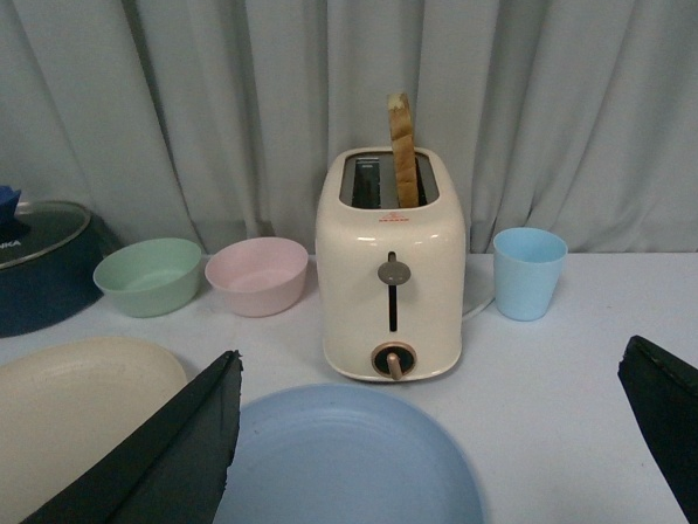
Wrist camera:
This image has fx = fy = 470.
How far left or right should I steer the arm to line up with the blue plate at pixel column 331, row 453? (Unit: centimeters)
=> left by 4.3
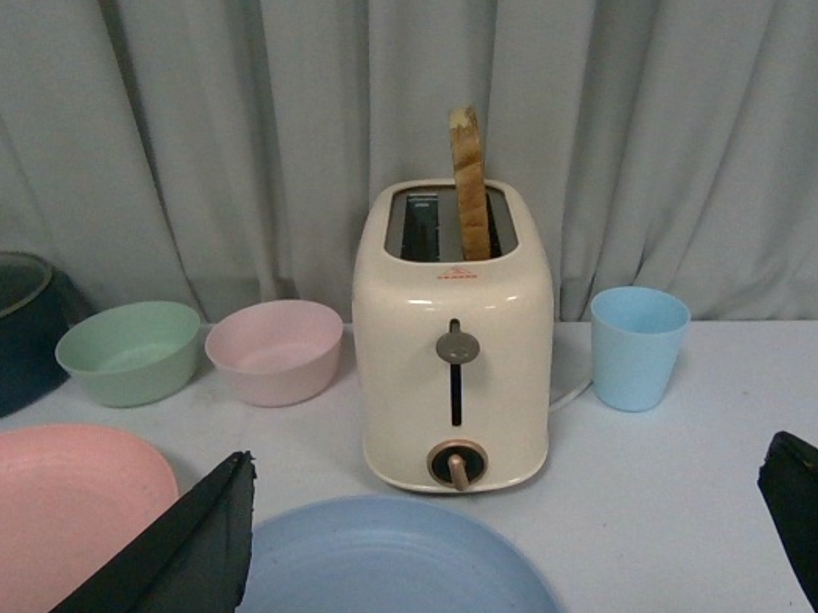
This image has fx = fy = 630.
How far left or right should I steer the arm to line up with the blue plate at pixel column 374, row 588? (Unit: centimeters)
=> left by 4.3
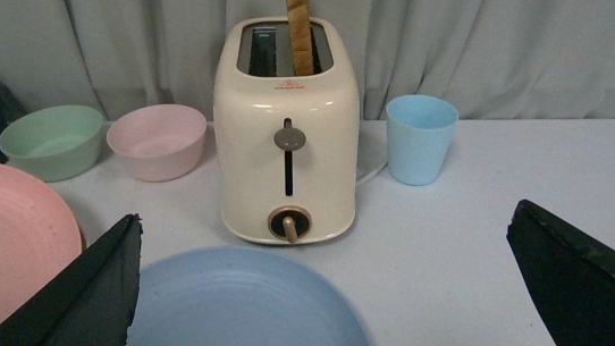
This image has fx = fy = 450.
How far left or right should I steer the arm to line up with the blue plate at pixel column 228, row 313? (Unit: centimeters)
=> left by 4.3
